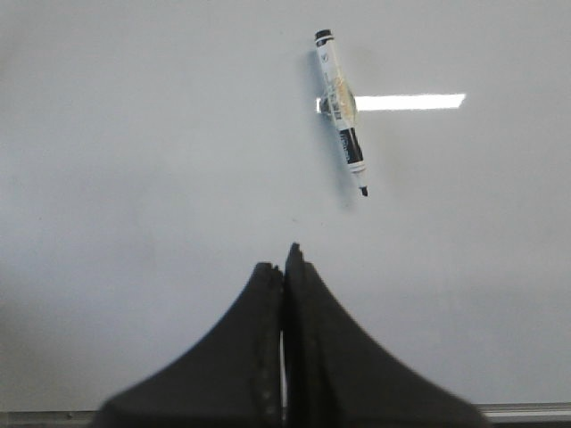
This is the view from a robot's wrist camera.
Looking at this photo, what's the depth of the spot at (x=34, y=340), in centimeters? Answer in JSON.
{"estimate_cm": 40.1}

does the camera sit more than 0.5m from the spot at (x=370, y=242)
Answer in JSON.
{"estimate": false}

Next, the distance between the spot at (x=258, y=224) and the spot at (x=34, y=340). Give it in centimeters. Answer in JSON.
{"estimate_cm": 23.0}

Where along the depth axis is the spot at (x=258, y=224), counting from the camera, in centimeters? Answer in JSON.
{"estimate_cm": 38.6}

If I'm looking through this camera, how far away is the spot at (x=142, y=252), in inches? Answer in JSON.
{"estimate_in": 15.4}

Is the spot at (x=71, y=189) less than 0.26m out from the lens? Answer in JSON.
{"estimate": false}

